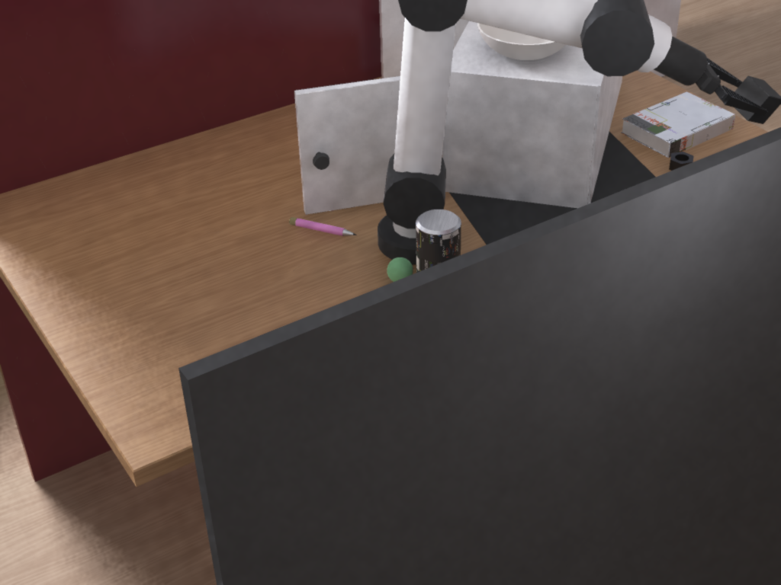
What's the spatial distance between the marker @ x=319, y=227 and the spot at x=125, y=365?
approx 0.42 m
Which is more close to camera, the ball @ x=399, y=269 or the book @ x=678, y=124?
The ball is closer to the camera.
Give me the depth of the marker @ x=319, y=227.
Maybe 1.86 m.
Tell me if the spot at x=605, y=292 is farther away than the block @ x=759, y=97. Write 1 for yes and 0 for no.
0
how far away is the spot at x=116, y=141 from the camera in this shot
2.07 m from the camera.
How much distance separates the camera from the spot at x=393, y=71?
Roughly 2.27 m from the viewpoint.
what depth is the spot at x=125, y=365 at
Looks like 1.61 m.
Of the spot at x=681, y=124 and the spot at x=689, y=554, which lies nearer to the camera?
the spot at x=689, y=554
